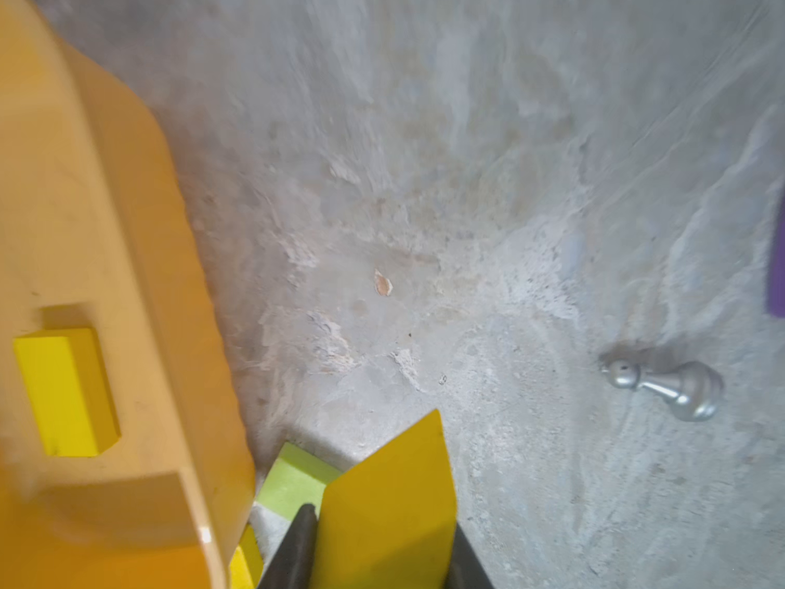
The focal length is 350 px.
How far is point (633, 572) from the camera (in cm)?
19.4
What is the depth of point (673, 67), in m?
0.14
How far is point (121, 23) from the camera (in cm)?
15.2
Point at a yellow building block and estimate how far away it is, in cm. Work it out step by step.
Location: (59, 359)
Edges: (51, 329), (83, 456)
Size in the image = √((83 - 51)² + (456 - 329)²) = 131 px
Physical size ≈ 6.2 cm
Distance = focal length × physical size / size in the image = 350 × 6.2 / 131 = 16.6 cm
